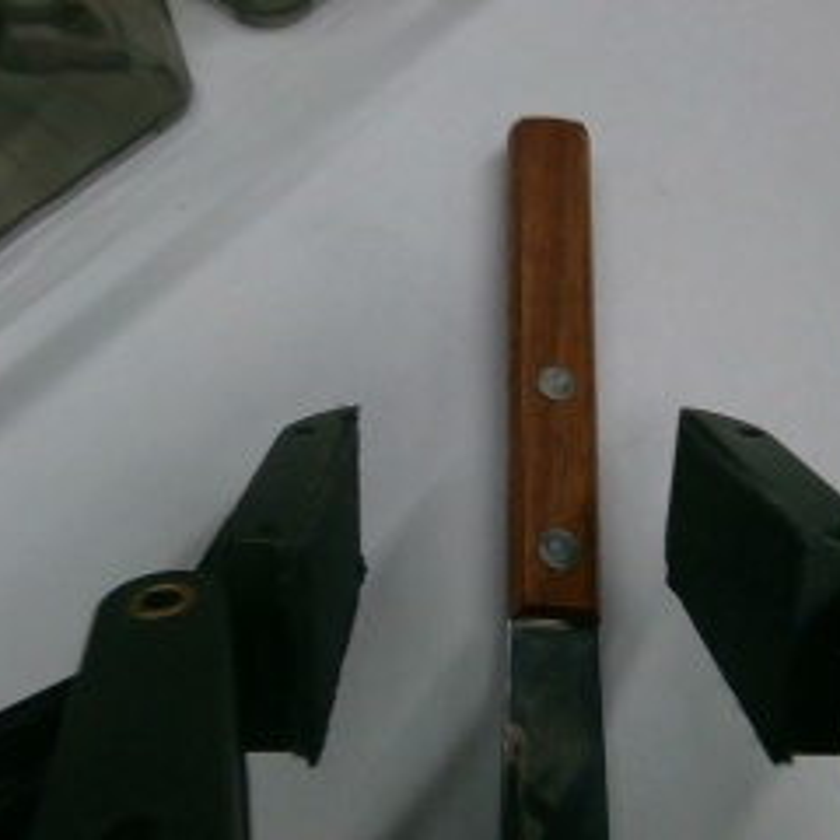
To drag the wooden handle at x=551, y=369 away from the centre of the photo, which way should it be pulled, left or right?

right

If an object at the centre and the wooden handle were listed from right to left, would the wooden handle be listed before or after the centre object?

before

